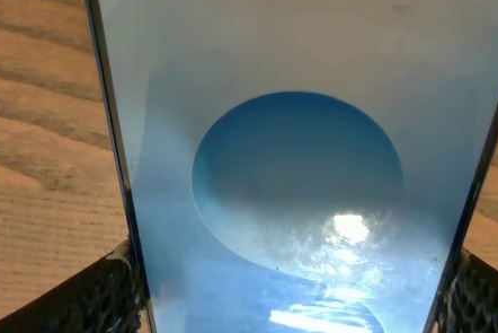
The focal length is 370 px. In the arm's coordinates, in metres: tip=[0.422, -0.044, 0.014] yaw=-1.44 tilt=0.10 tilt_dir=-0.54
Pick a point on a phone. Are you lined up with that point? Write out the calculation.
Phone: pixel (311, 55)
Going straight down, the gripper lands at: (292, 269)
Gap right in the image: about 0.002 m
Gap up in the image: about 0.057 m
Image right, in the arm's axes = (cos(yaw), sin(yaw)) = (cos(-1.44), sin(-1.44)) = (0.130, -0.991)
Image up, in the arm's axes = (-sin(yaw), cos(yaw)) = (0.991, 0.130)
Move = gap right * image right + gap up * image up = 0.002 * (0.130, -0.991) + 0.057 * (0.991, 0.130) = (0.057, 0.005) m
New position = tip + move = (0.422, -0.044) + (0.057, 0.005) = (0.479, -0.039) m
Length of the move = sqrt(0.057^2 + 0.005^2) = 0.057 m
Lined up (within 0.02 m)? 0.057 >= 0.02, so no
